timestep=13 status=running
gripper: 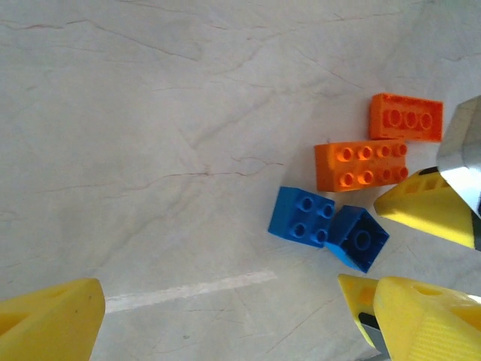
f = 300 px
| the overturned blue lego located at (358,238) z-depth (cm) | 19.9 |
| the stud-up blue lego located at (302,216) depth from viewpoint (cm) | 17.9 |
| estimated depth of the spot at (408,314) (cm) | 7.7 |
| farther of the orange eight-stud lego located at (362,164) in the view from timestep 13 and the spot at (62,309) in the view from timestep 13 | orange eight-stud lego located at (362,164) in the view from timestep 13 |
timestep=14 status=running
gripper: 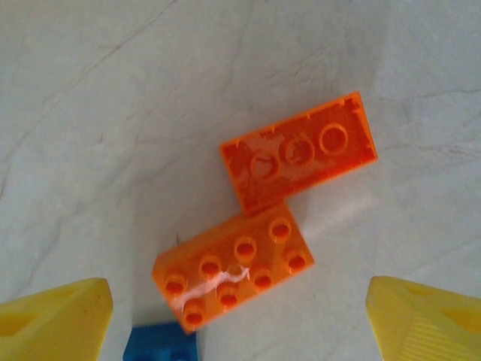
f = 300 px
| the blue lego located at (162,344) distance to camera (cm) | 12.8 |
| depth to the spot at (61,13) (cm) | 11.8 |
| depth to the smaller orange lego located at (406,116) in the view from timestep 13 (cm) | 21.7 |
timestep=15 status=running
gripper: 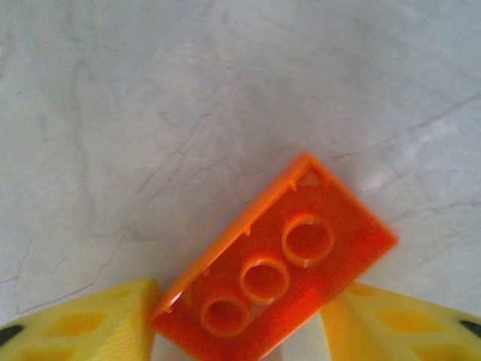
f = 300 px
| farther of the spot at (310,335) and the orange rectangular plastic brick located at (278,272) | spot at (310,335) |
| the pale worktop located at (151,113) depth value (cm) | 8.0 |
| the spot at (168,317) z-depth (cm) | 8.3 |
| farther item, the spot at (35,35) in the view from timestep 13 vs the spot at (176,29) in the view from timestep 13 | spot at (176,29) in the view from timestep 13 |
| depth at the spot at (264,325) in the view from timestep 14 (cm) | 15.1 |
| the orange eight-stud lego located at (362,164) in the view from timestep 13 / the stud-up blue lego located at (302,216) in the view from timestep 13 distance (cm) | 5.6 |
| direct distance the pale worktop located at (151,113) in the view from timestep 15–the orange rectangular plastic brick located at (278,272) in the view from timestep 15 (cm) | 5.4 |
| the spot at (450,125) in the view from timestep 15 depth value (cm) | 7.7 |
